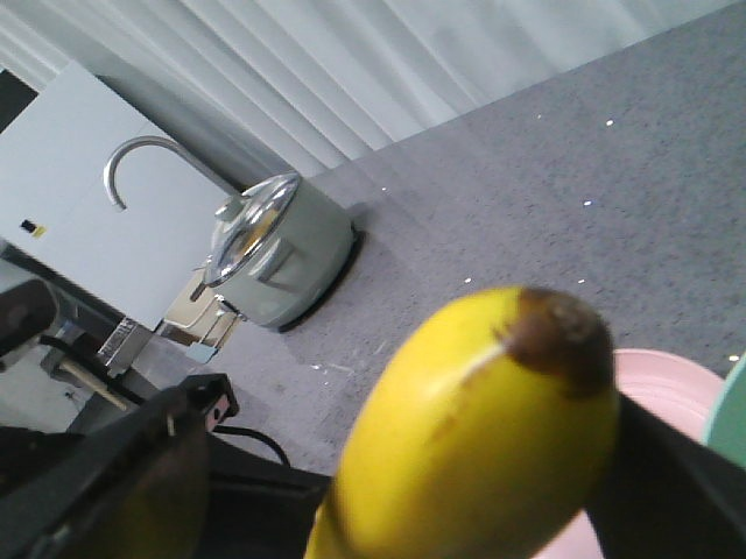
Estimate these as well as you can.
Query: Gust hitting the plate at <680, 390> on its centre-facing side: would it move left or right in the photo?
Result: right
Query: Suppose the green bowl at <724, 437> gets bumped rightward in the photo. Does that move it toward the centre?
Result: no
